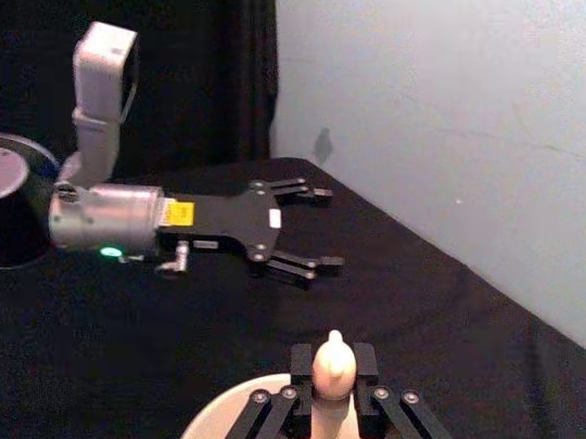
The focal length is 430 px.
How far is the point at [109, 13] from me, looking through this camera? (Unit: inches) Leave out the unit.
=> 31.0
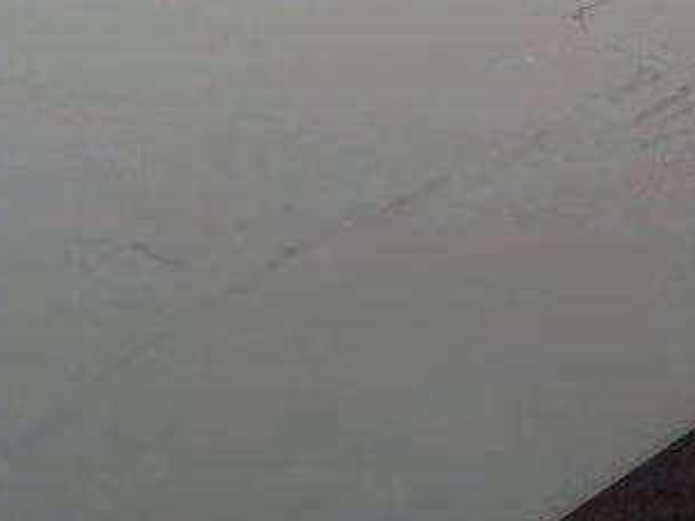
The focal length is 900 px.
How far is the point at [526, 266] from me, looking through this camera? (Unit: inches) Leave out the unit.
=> 18.0
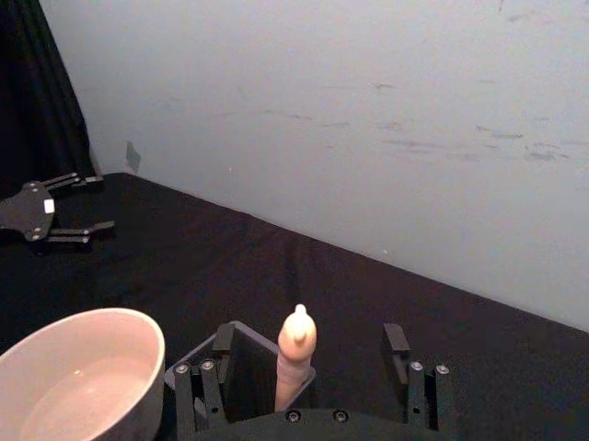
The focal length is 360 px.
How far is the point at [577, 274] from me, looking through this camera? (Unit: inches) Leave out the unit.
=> 13.4
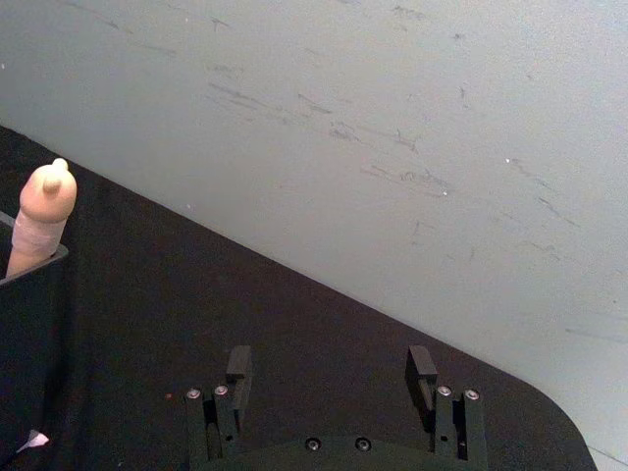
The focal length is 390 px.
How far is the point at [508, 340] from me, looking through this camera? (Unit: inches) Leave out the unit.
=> 16.5
